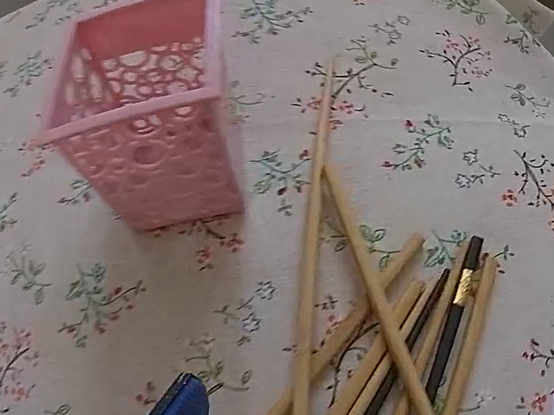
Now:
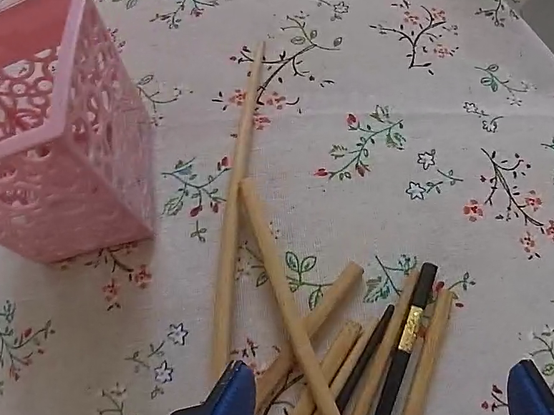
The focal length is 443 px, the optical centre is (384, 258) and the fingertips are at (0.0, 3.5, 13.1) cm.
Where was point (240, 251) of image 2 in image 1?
[322, 223]
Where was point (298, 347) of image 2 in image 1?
[375, 297]
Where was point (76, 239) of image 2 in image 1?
[176, 207]
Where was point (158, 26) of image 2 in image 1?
[240, 41]
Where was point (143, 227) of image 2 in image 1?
[239, 200]
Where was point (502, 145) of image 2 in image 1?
[530, 148]
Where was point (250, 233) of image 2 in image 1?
[333, 207]
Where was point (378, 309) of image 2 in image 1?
[436, 272]
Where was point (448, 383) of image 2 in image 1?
[494, 335]
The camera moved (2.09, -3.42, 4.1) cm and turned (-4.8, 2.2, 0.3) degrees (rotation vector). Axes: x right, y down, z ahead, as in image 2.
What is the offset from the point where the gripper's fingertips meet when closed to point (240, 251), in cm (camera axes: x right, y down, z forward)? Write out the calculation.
Match in image 1: (322, 223)
Lens distortion: small
With the camera's turn undone = (322, 223) rotated by (4.8, -2.2, -0.3) degrees = (304, 185)
Parallax in y = 185 − 251 = -66 px
Pixels from centre = 185 − 258 = -73 px
Depth = (focal length × move down − pixels from centre × move ahead) / parallax = (443 × (-3.42) − (-73) × 4.1) / (-66) = (-1515.06 − (-299.3)) / (-66) = -1215.76 / (-66) = 18.4 cm
Right of the camera ≈ -6.2 cm
Down from the camera ≈ -0.3 cm
From the fingertips = (right, down, depth) − fingertips = (-6.2, -0.3, 18.4) − (0.0, 3.5, 13.1) = (-6.2, -3.8, 5.3) cm
Between the fingers? no
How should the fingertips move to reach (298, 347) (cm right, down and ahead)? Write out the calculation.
Match in image 1: (375, 297)
Lens distortion: small
With the camera's turn undone = (375, 297) rotated by (4.8, -2.2, -0.3) degrees = (358, 260)
Parallax in y = 260 − 347 = -87 px
Pixels from centre = 260 − 258 = 2 px
Depth = (focal length × move down − pixels from centre × move ahead) / parallax = (443 × (-3.42) − 2 × 4.1) / (-87) = (-1515.06 − 8.2) / (-87) = -1523.26 / (-87) = 17.5 cm
Right of the camera = (x − centre x) × depth / focal length = (298 − 384) × 17.5 / 443 = -3.4 cm
Down from the camera = (y − centre y) × depth / focal length = (347 − 258) × 17.5 / 443 = 3.5 cm
From the fingertips = (right, down, depth) − fingertips = (-3.4, 3.5, 17.5) − (0.0, 3.5, 13.1) = (-3.4, 0.0, 4.4) cm
Between the fingers? no
